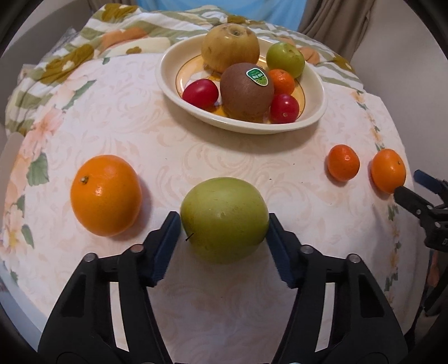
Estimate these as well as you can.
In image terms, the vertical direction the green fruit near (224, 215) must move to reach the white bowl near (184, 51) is up.
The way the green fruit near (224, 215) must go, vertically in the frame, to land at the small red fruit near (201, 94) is up.
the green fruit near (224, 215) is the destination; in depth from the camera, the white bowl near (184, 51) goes closer
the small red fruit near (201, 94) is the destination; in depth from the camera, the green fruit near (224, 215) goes farther
